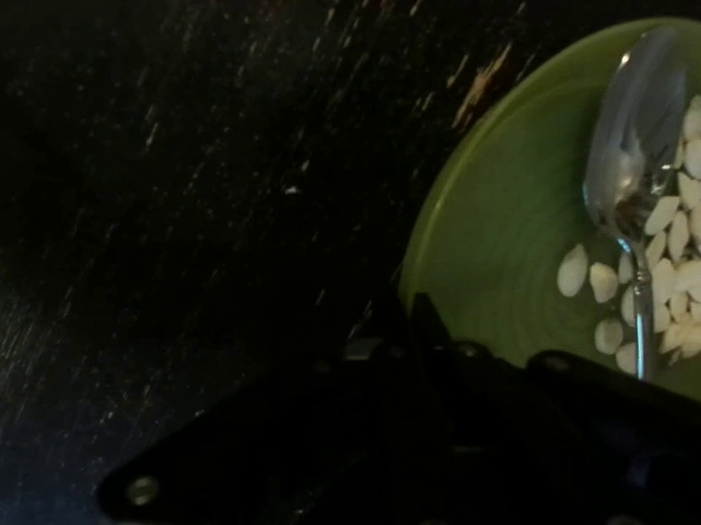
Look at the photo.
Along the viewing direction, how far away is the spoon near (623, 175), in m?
~0.197 metres.
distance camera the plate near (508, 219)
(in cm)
~19.8 centimetres.
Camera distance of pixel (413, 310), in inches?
~6.2 inches.
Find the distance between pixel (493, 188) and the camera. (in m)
~0.191 metres.
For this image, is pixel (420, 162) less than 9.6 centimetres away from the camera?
No.
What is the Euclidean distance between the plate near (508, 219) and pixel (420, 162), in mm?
~38 millimetres.
